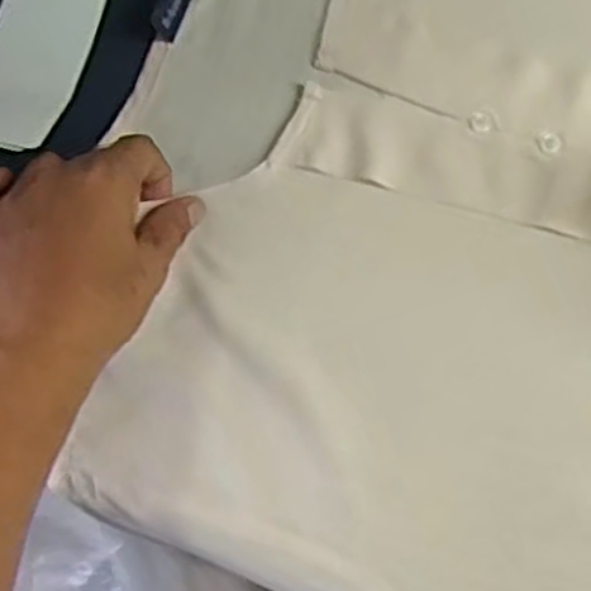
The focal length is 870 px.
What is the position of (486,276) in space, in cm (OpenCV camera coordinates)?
(8.8, -0.9, 39.8)

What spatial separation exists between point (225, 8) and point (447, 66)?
11.1 centimetres

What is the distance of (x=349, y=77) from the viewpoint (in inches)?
16.51

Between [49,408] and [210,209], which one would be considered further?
[210,209]

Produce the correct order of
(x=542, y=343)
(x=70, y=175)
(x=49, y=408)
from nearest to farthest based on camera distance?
(x=49, y=408) → (x=70, y=175) → (x=542, y=343)

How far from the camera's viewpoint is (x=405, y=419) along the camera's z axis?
388 mm

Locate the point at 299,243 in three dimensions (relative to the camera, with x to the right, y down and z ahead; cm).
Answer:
(0.2, -2.4, 40.2)

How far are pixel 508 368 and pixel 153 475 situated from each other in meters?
0.17

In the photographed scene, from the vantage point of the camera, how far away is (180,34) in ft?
1.40

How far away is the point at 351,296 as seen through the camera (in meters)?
0.40

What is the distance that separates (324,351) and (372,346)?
0.02m

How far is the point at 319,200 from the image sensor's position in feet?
1.33

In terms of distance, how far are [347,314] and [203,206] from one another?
3.26 inches

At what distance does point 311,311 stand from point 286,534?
0.324 feet

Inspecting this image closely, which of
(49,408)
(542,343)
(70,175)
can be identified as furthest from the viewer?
(542,343)

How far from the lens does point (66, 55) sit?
1.378 feet

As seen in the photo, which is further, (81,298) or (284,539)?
(284,539)

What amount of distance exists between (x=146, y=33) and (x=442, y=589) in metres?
0.29

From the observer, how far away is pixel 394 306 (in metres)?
0.40

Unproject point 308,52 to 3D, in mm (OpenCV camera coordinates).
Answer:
(6, -117, 424)

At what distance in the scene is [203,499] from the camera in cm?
37.3

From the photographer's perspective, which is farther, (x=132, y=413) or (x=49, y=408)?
(x=132, y=413)

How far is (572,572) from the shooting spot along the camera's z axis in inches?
14.58
